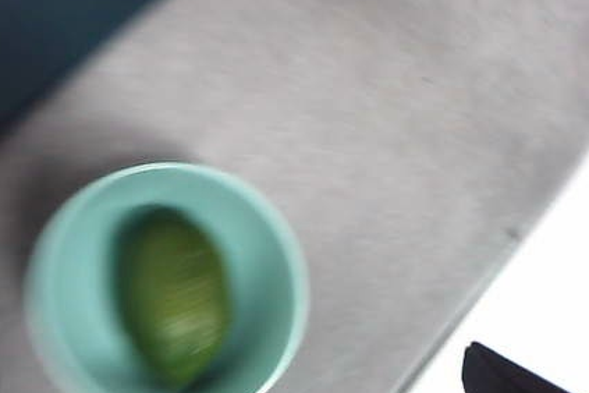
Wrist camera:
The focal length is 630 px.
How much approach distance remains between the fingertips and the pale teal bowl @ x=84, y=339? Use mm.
About 158 millimeters, forward only.
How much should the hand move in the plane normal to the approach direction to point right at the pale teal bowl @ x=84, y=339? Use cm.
Shift 7.2 centimeters left and 9.3 centimeters down.
